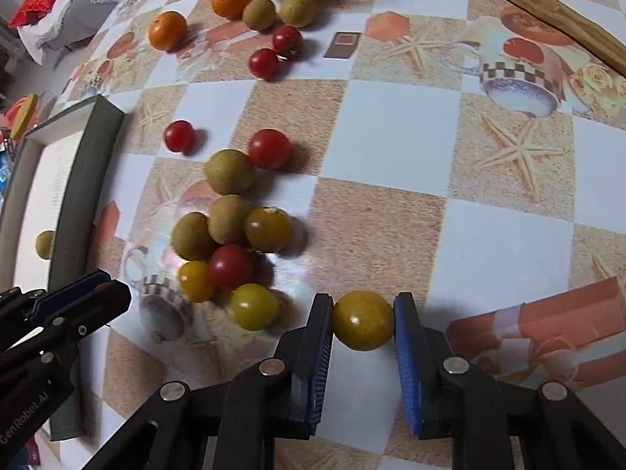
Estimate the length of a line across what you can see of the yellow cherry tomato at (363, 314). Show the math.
Actual span ≈ 2.2 cm
Edges: (363, 290), (363, 351)
Span in pixels = 351 - 290 = 61 px
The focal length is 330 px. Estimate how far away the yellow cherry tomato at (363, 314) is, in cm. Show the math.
Depth = focal length * actual span / span in pixels = 330 * 2.2 / 61 = 11.9 cm
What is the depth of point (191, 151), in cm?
19.4
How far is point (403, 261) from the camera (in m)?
0.149
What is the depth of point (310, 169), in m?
0.172
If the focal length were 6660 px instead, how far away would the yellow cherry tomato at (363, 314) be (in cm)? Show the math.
Depth = focal length * actual span / span in pixels = 6660 * 2.2 / 61 = 240.2 cm
